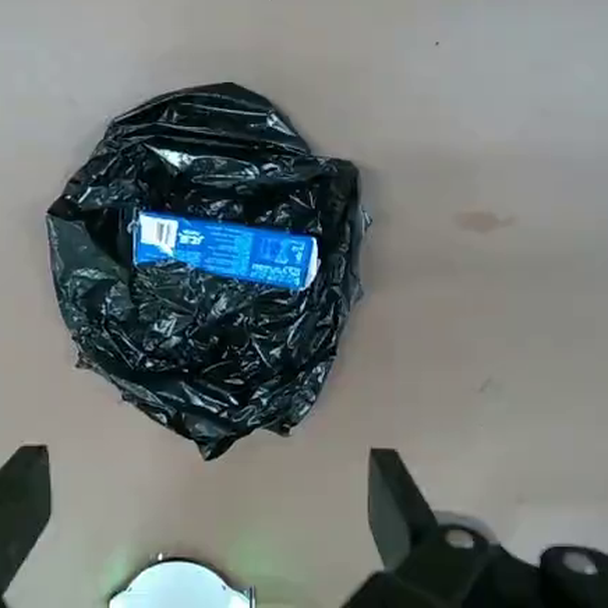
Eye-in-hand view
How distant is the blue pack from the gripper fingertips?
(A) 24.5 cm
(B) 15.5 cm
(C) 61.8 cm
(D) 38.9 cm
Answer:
D
